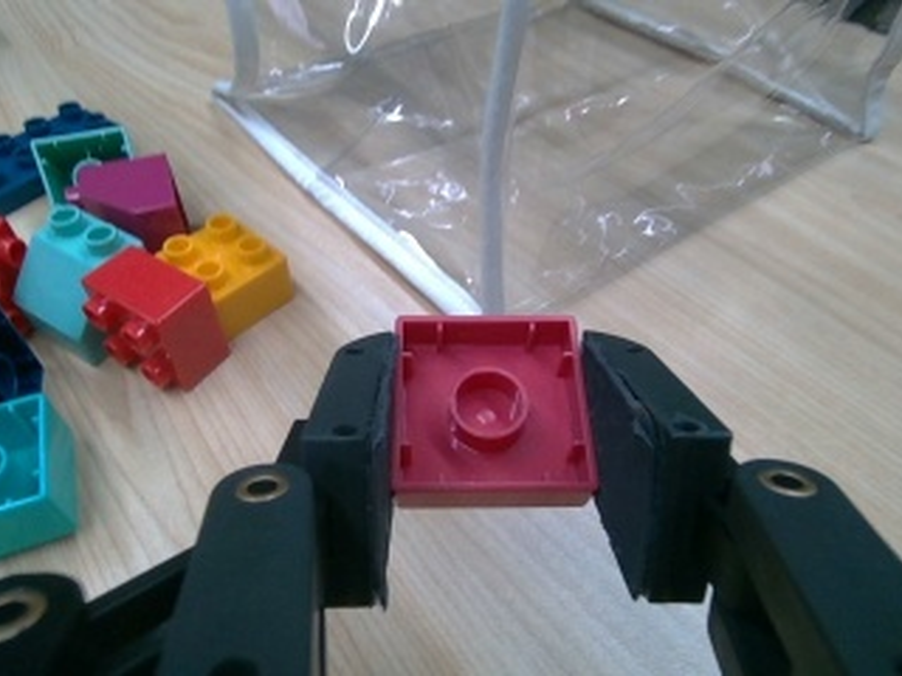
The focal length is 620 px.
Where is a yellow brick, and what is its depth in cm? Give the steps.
Position in the image: (226, 266)
Opposite edges: (197, 229), (269, 312)
Apparent span = √((269 − 197)² + (312 − 229)²) = 110 px
Actual span ≈ 3.6 cm
Distance from the camera = focal length × actual span / apparent span = 620 × 3.6 / 110 = 20.3 cm
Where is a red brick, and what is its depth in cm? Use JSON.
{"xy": [489, 409], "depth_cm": 9.7}
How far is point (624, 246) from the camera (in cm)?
23.7
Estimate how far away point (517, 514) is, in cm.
16.4
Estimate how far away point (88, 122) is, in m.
0.26
